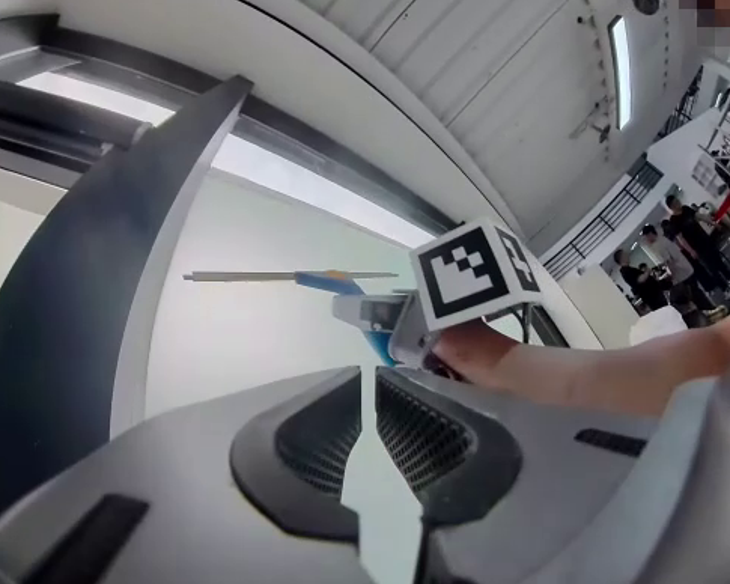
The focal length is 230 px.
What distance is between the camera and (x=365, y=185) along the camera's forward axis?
3.503 feet

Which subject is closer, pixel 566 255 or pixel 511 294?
pixel 511 294

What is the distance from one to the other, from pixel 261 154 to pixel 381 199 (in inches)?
26.65

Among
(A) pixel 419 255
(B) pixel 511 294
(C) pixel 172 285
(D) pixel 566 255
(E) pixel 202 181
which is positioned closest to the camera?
(B) pixel 511 294

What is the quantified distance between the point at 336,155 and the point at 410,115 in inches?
18.83

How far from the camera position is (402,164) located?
1.10 metres

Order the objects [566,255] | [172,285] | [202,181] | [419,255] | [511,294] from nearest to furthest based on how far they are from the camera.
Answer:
[511,294] < [419,255] < [172,285] < [202,181] < [566,255]

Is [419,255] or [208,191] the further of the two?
[208,191]

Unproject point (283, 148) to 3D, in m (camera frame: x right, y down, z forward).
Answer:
(-0.333, -0.572, 0.774)

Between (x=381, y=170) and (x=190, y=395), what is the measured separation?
121.3 cm

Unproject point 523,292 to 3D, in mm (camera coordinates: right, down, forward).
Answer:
(100, 3, 129)

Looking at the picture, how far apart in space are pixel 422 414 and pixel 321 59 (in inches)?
41.97

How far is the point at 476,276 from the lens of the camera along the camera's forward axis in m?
0.14

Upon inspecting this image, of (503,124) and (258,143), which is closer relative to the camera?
(258,143)

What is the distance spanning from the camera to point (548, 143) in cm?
151.4

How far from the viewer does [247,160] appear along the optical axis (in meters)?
0.57

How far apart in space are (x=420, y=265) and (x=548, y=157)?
267.0 centimetres

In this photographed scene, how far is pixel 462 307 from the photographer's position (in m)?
0.14

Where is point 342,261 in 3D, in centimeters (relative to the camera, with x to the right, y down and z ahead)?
(-4.9, -6.6, 48.3)

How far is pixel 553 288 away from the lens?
6.025 ft

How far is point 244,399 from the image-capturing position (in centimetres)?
7.5

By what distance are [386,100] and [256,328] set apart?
1.06 meters

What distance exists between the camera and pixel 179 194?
0.602 ft
